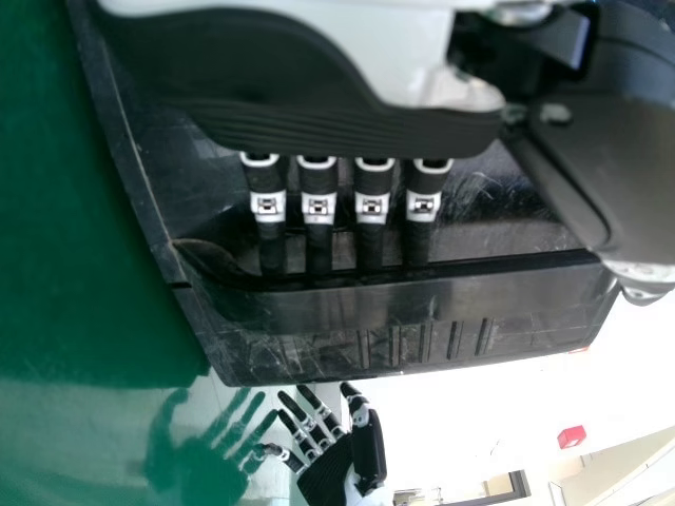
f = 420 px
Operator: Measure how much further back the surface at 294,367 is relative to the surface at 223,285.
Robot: 64 millimetres
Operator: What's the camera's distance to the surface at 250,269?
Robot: 180 millimetres
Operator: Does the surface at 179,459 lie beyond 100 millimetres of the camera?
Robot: yes
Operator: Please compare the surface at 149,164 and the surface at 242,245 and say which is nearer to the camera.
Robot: the surface at 149,164
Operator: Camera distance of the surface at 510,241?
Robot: 173 millimetres
